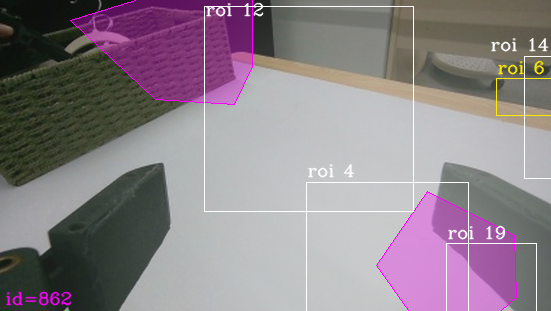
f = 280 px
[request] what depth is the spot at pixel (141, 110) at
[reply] Close to 432 mm.
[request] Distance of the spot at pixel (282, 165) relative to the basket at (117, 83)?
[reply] I get 264 mm.
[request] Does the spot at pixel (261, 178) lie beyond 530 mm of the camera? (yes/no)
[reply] no
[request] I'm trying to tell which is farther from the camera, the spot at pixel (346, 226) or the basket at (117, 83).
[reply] Farther: the basket at (117, 83)
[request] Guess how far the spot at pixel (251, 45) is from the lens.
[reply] Looks like 1415 mm.
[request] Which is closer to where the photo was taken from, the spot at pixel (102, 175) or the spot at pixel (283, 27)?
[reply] That's the spot at pixel (102, 175).
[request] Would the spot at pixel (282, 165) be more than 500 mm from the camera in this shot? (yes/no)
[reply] no
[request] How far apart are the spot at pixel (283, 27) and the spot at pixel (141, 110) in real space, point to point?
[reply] About 1364 mm, straight-line.
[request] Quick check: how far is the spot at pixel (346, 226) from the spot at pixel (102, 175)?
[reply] Roughly 299 mm.
